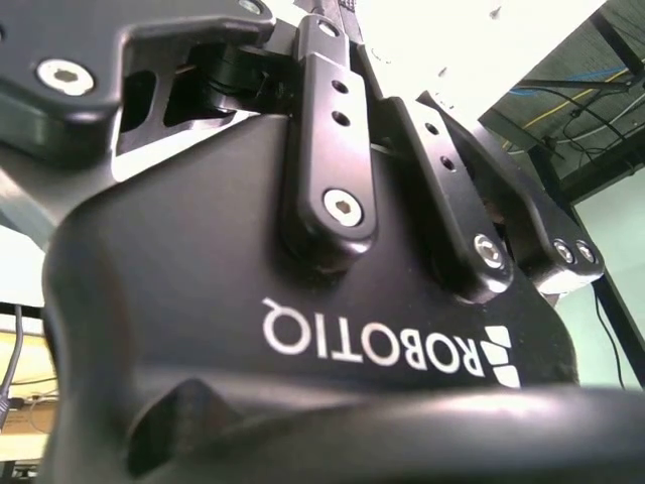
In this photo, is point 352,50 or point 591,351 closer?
point 352,50

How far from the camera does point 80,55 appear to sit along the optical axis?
72 millimetres

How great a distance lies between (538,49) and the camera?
0.701 ft

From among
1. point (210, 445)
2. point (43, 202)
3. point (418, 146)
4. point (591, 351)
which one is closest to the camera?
point (210, 445)

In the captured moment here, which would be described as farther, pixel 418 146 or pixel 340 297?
pixel 418 146

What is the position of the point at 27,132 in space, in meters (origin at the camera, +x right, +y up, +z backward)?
(-0.050, 0.018, -0.067)

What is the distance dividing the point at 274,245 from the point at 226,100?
7.1 cm

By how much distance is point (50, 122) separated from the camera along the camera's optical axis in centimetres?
6.6

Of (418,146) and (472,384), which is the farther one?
(418,146)

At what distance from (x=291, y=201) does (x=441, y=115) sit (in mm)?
80

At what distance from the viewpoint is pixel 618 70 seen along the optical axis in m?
1.151

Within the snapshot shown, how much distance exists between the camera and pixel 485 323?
3.40 inches

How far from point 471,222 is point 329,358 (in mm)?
49

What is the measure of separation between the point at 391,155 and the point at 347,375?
6.5 cm

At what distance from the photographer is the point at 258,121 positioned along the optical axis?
0.093 m

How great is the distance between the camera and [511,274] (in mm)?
88

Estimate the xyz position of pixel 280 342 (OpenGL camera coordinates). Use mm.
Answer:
(-6, -16, -63)

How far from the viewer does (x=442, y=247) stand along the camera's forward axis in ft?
0.291

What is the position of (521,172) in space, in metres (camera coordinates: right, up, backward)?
(0.066, 0.022, -0.130)

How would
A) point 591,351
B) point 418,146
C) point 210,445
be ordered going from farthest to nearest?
point 591,351, point 418,146, point 210,445

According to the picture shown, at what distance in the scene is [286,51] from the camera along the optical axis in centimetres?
12.1

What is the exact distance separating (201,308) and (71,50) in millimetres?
53

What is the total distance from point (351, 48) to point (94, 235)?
111 millimetres
